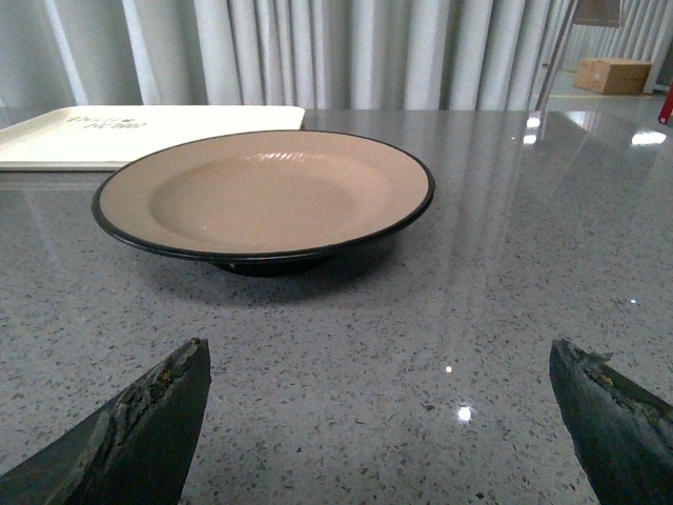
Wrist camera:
How far is the spot at pixel <158, 280> beyond the spot at pixel <582, 340> as seen from the camera (inches)? Answer: 1.8 inches
Please tell me the depth of the spot at pixel <303, 426> as seen from the camera. I need it in inches. Answer: 6.9 inches
depth of the spot at pixel <454, 424>
I need it in inches. Answer: 6.9 inches
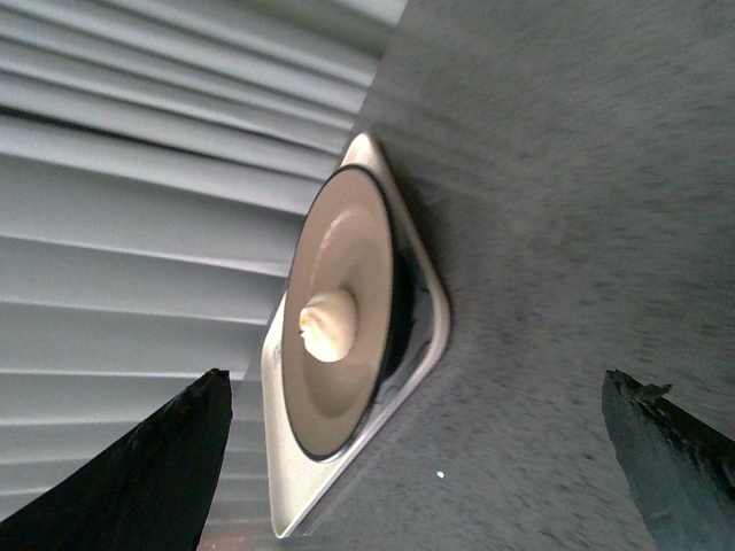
How far is the spot at pixel <340, 423> beyond the spot at pixel <645, 110> as seen from the camera (inches)? Answer: 5.1 inches
Please tell me the depth of the spot at pixel <350, 60> as seen from the camera. I need it in inches. Answer: 17.6 inches
depth of the spot at pixel <319, 351>
I need it in inches. Answer: 14.0 inches
